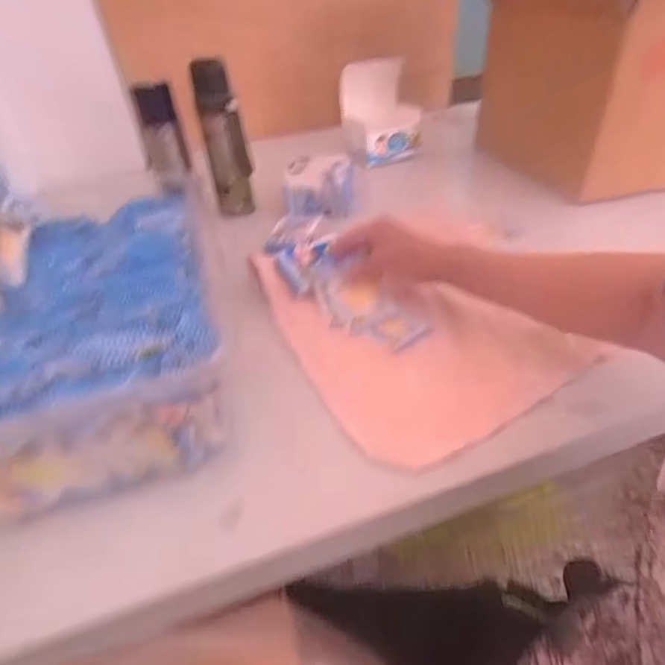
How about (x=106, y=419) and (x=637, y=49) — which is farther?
(x=637, y=49)

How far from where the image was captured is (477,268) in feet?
1.544

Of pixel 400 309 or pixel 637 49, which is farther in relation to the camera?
pixel 637 49

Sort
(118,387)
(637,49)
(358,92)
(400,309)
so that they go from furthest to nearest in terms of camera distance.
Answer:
(358,92), (637,49), (400,309), (118,387)

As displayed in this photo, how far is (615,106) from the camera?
671mm

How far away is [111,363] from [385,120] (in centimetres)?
105.7

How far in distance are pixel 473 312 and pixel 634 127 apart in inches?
19.18

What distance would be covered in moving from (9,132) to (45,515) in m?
0.875

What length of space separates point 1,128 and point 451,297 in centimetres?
95.0

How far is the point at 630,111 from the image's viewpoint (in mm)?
681

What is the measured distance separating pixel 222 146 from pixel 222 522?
624 millimetres

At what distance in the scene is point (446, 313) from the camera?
0.507m

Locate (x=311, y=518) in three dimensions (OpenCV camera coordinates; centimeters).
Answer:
(-1.6, 14.3, 33.7)

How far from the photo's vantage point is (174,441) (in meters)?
0.340

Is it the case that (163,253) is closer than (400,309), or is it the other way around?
(163,253)

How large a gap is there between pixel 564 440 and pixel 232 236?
611 millimetres

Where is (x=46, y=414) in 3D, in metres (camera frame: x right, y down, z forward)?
(-0.193, 0.056, 0.295)

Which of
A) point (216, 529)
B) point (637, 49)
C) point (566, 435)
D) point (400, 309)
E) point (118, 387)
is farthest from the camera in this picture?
point (637, 49)

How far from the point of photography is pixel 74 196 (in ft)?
3.470

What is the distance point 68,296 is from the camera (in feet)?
1.401

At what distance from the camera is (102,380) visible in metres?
0.304

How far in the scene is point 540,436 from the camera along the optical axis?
383 millimetres

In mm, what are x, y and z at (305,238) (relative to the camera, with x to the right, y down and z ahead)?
(-43, -148, 692)
